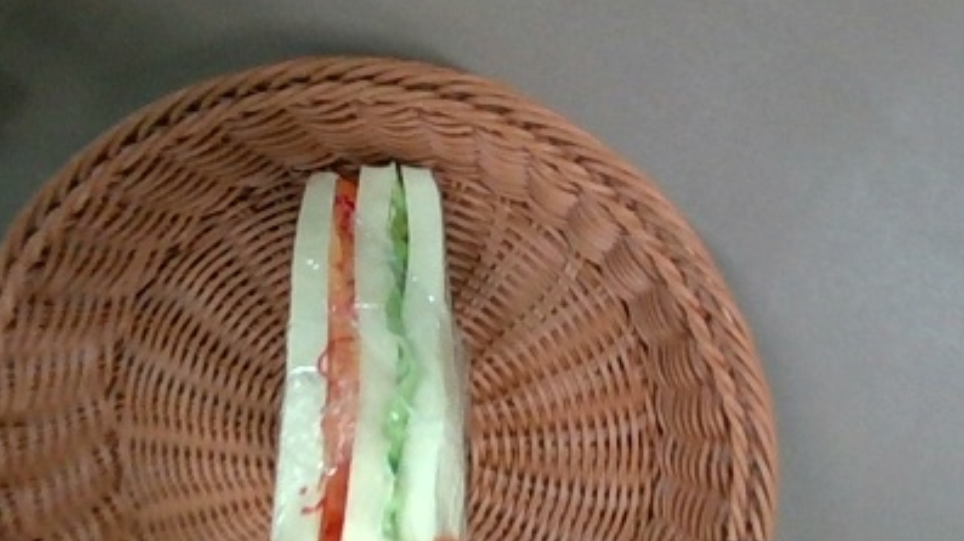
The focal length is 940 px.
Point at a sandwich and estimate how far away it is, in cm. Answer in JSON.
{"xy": [370, 447], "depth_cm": 26.9}
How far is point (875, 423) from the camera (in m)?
0.377
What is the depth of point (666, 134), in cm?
36.3
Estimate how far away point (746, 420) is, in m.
0.320
